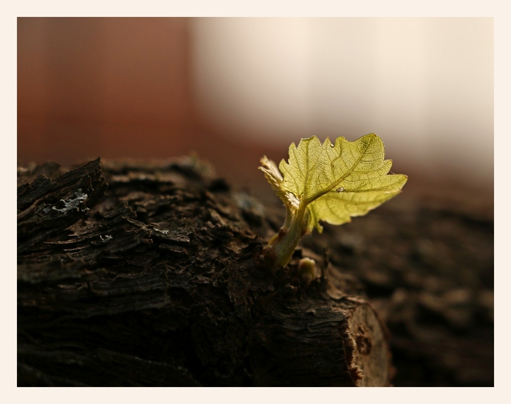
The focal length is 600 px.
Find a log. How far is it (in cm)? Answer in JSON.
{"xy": [176, 287], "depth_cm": 15.8}
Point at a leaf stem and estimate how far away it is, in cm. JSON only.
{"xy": [289, 234], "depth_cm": 16.5}
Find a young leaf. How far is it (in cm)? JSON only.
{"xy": [329, 184], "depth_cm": 16.4}
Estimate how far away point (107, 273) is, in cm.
15.6
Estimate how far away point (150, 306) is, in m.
0.151
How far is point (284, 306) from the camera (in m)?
0.168
